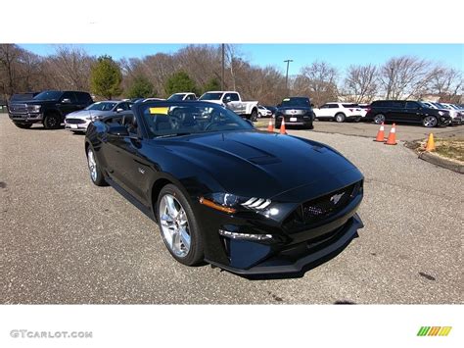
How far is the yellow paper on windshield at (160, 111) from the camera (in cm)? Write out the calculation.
Endpoints: (149, 110), (168, 110)
Actual span ≈ 23.3 cm
Apparent span = 168 − 149 = 19 px
Focal length ≈ 290 px
Depth = focal length × actual span / apparent span = 290 × 23.3 / 19 = 355.6 cm
